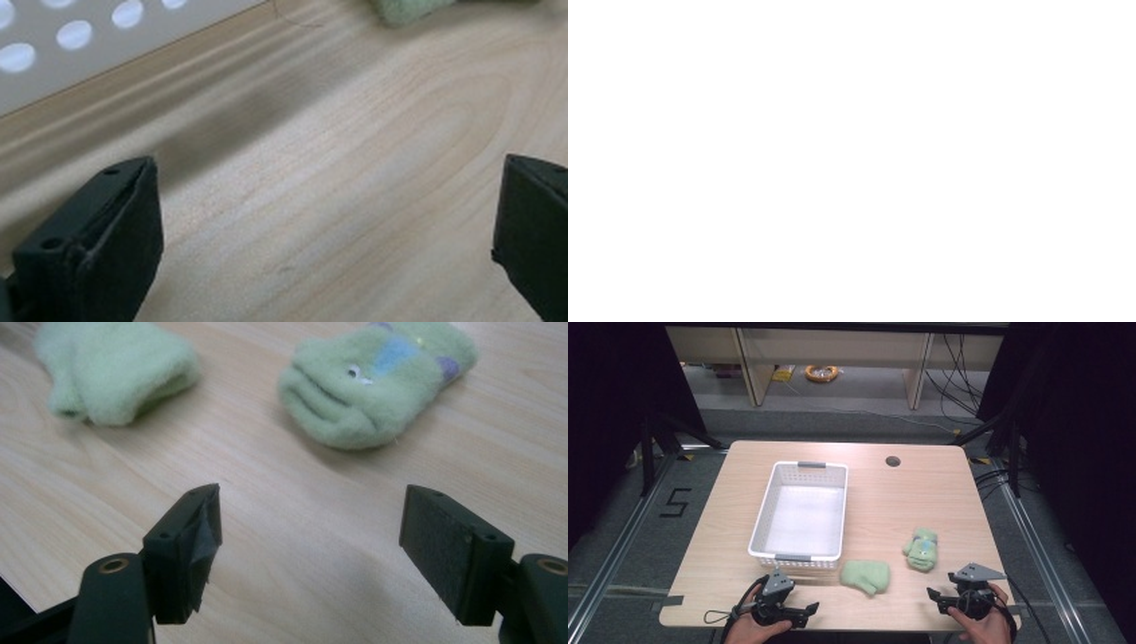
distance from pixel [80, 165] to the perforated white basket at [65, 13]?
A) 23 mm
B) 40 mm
B)
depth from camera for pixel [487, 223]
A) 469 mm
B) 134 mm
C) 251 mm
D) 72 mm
B)
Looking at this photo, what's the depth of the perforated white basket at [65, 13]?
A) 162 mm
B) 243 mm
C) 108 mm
C)
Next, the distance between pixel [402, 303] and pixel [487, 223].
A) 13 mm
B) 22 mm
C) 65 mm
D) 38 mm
D)
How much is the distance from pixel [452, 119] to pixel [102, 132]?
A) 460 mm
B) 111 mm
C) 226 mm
B)
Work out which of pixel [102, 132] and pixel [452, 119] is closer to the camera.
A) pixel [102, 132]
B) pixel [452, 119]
A)
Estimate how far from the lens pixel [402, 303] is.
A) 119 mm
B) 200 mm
A)
